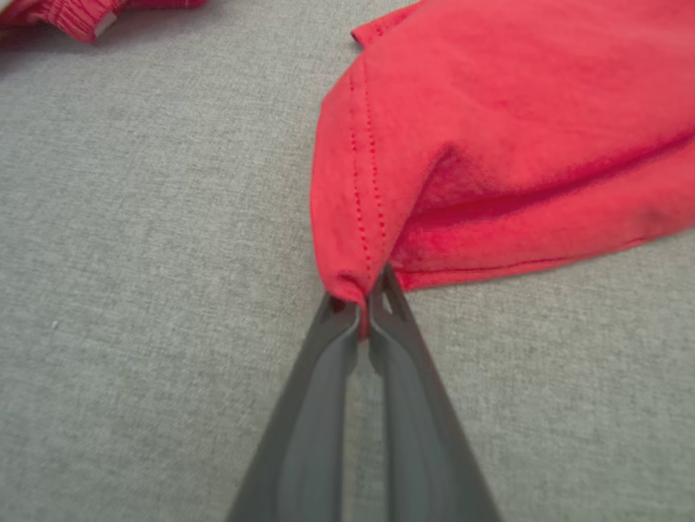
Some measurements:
how far away is the spot at (543, 93) from the camera in this shot
(1) 0.12 m (2) 0.25 m (3) 0.56 m
1
Camera distance of the spot at (685, 472)?
(1) 0.09 m (2) 0.17 m (3) 0.57 m (4) 0.31 m
1
What's the camera's distance to the spot at (94, 423)?
(1) 0.02 m (2) 0.09 m (3) 0.04 m
2
farther from camera: the spot at (238, 136) or the spot at (77, 448)?
(1) the spot at (77, 448) (2) the spot at (238, 136)
2
